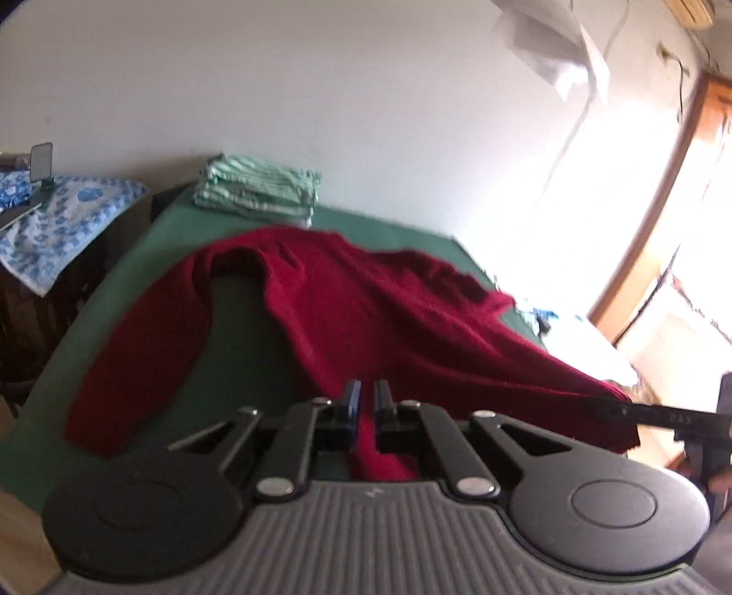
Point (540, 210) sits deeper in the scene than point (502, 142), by eighteen centimetres.
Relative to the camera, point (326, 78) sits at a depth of sixty-seven centimetres.
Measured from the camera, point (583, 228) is one hundred thirteen centimetres away.
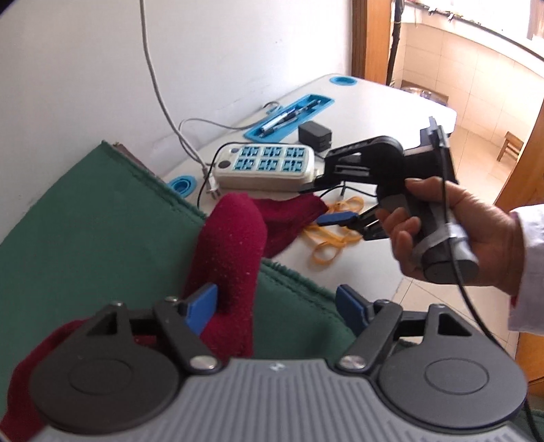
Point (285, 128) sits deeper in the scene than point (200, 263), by thirty-seven centimetres.
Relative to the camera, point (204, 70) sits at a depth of forty-five centimetres.
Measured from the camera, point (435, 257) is fifteen centimetres away.
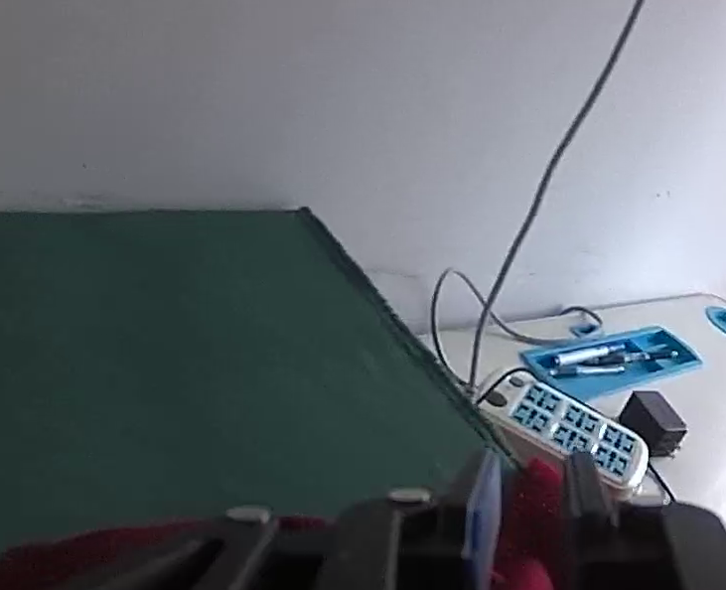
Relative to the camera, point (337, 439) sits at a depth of forty-one centimetres.
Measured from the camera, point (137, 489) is thirty-four centimetres away.
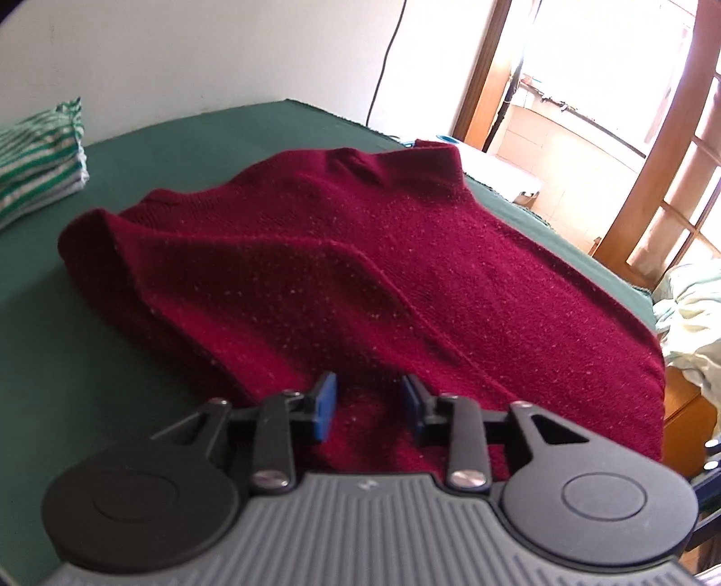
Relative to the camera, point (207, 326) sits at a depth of fifteen centimetres.
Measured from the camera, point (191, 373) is fourteen centimetres away.
